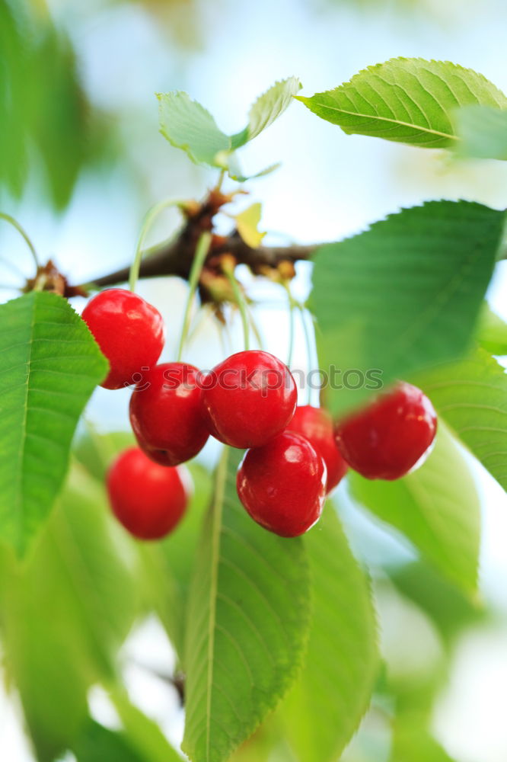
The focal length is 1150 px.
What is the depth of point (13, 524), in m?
0.191
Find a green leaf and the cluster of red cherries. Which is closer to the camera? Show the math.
Green leaf: pixel (403, 294), depth: about 18.8 cm
Cluster of red cherries: pixel (238, 423), depth: about 22.3 cm
Depths: 18.8 < 22.3
Closer to the camera: green leaf
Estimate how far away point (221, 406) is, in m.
0.224
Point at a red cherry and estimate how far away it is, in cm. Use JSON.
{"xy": [283, 485], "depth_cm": 23.0}
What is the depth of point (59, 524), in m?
0.368
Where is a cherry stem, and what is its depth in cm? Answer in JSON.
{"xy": [193, 286], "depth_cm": 26.5}
